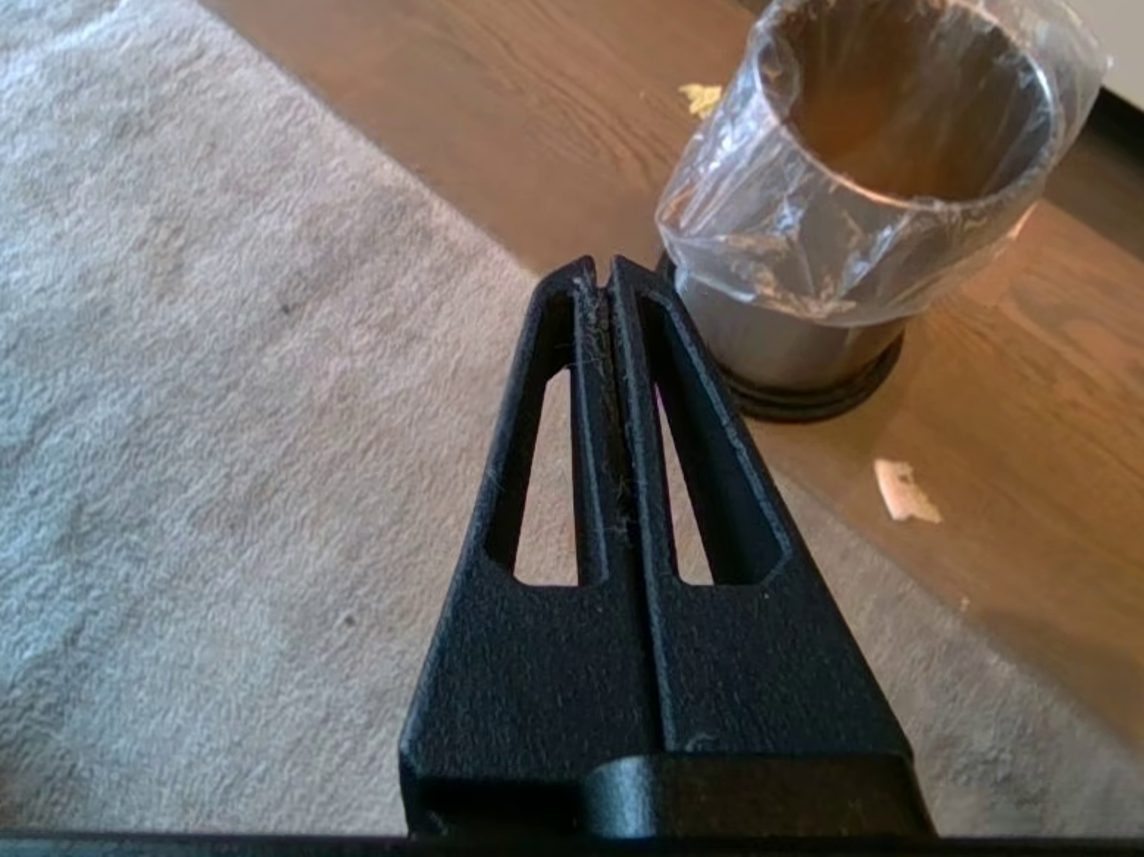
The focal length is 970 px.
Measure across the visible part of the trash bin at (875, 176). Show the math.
Actual size ≈ 19.4 cm
Endpoints: (744, 58), (976, 268)
Apparent size = √((976 − 744)² + (268 − 58)²) = 313 px
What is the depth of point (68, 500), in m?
0.778
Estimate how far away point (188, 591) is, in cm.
75.0
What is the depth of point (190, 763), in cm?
69.5
